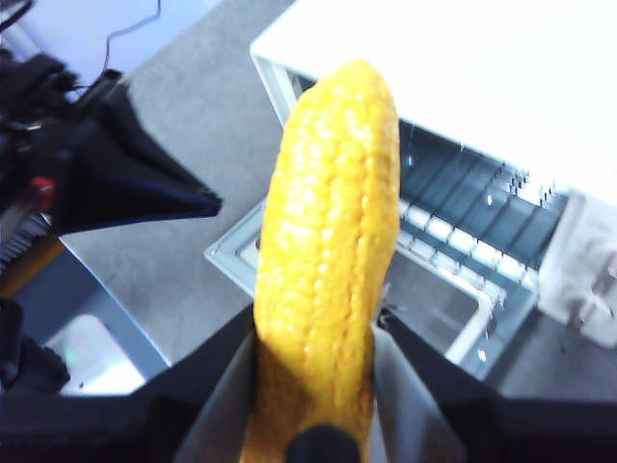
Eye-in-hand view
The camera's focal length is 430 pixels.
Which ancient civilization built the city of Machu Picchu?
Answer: The Inca built Machu Picchu in the 15th century.
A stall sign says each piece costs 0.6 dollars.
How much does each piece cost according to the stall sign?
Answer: Each piece costs 0.6 dollars.
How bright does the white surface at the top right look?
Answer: It looks very bright and overexposed, with hardly any detail visible.
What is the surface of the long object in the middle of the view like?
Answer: Bumpy, with rows of kernels
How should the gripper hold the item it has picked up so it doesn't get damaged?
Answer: Firmly but gently, without crushing it
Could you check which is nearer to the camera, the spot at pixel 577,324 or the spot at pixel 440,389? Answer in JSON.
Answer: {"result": "spot at pixel 440,389"}
